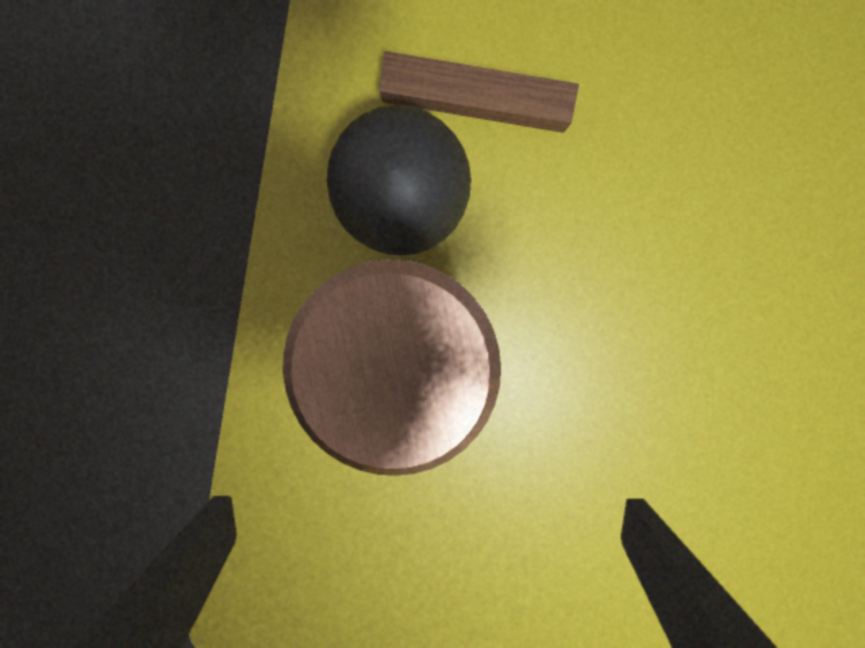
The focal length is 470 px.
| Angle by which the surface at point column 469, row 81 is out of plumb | 90° |
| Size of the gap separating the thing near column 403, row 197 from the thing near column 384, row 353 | 6 mm |
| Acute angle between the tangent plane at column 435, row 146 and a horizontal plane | 37° |
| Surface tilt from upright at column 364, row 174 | 68° |
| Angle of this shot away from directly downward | 6° |
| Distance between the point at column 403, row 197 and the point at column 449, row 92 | 79 mm |
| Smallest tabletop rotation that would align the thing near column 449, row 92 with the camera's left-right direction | 10° |
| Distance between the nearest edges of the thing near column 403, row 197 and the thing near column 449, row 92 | 16 mm |
